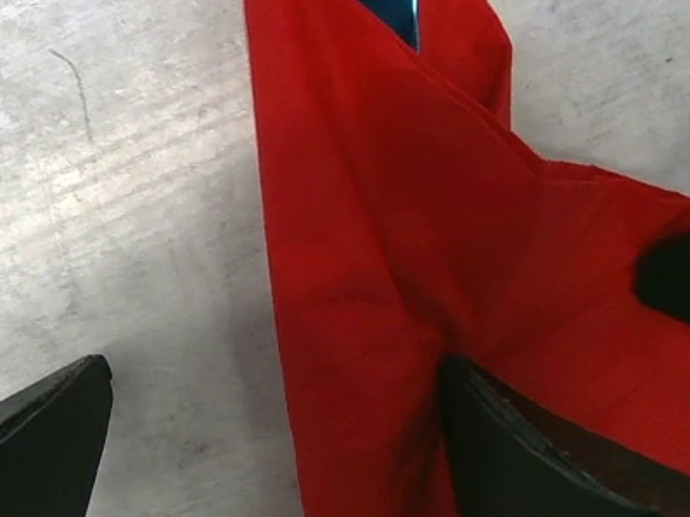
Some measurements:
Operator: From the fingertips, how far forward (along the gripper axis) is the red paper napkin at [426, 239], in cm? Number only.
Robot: 2.2
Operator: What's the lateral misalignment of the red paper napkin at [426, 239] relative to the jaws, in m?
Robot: right by 0.033
